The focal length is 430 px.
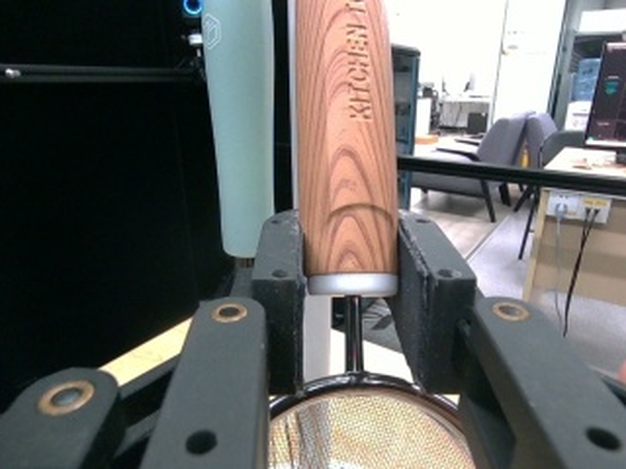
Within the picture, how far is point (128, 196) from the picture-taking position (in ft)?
4.049

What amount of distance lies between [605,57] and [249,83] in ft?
5.579

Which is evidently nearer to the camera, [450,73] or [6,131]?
[6,131]

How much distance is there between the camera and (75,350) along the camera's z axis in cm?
121.1

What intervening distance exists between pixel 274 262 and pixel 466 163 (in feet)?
3.637

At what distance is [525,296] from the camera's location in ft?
5.122

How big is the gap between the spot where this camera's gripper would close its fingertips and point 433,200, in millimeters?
3817

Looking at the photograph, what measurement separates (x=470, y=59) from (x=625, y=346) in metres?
3.715

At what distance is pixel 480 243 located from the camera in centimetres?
276.8

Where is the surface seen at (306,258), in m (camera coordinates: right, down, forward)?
(-0.001, 0.006, 0.097)

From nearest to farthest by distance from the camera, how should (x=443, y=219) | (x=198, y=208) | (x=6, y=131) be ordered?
1. (x=6, y=131)
2. (x=198, y=208)
3. (x=443, y=219)

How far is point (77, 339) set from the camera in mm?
1206

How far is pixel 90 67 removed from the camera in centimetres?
106.1

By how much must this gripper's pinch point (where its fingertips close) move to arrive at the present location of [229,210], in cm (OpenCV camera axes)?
(-4.3, -1.6, 5.2)

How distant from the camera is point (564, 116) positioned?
420.2 centimetres

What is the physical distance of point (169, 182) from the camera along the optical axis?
133.4cm

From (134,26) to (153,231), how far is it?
1.905 feet

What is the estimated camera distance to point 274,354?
3.11 inches

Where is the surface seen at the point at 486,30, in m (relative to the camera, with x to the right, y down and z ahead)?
(1.815, -2.141, 4.385)

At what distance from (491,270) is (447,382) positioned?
250.9cm

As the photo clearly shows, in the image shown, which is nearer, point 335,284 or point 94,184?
point 335,284

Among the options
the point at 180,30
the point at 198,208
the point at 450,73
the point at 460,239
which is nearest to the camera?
the point at 180,30

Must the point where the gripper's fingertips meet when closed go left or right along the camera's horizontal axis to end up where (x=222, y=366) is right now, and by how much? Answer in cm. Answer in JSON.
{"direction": "left", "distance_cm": 2.4}

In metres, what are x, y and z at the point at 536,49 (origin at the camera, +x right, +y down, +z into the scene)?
(2.248, -1.855, 4.185)

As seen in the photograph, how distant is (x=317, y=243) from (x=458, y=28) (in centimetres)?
520.7

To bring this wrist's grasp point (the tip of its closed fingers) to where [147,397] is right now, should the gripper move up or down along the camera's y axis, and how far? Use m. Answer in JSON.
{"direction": "down", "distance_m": 0.019}

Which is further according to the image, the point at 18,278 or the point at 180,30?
the point at 180,30
